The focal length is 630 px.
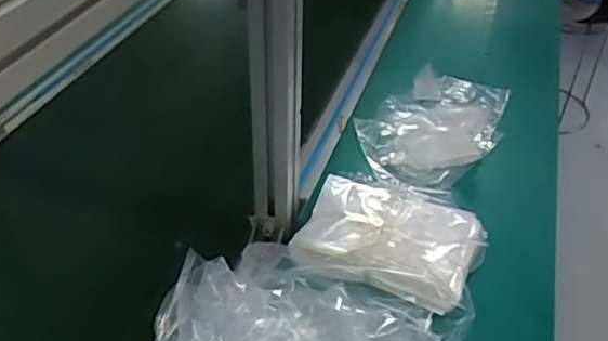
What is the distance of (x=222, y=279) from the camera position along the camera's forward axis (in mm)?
619

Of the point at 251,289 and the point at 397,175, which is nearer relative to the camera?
the point at 251,289

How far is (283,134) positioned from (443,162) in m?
0.28

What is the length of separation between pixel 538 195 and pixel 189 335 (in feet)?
1.75

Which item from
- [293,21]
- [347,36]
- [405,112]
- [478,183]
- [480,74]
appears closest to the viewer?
[293,21]

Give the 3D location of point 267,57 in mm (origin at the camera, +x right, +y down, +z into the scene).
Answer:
(-35, -109, 604)

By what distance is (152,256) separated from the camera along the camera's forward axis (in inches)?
29.70

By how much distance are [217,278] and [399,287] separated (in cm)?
18.6

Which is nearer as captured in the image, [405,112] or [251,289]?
[251,289]

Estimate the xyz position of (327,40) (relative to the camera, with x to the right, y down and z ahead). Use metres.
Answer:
(0.055, -0.309, 1.486)

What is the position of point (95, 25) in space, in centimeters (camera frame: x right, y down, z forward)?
(-23.2, -16.1, 69.5)

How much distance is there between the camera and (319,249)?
2.213ft

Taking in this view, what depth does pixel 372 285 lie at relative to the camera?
2.144 ft

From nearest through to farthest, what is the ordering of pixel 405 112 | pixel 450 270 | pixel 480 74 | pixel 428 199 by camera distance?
pixel 450 270
pixel 428 199
pixel 405 112
pixel 480 74

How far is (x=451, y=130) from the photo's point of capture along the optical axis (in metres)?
0.88

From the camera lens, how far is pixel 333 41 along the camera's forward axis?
1.49 meters

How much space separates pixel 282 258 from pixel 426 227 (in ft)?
0.58

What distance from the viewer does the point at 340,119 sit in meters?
0.95

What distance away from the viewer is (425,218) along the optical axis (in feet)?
2.34

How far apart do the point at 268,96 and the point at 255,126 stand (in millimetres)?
40

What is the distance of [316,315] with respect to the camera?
58.7 centimetres

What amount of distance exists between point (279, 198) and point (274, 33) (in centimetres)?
19.8

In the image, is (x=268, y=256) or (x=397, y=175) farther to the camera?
(x=397, y=175)
